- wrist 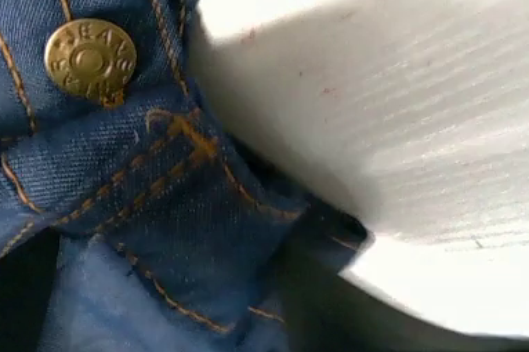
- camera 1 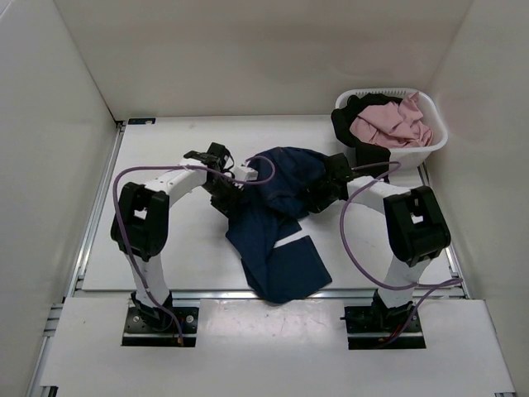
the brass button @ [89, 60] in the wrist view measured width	2.0 centimetres
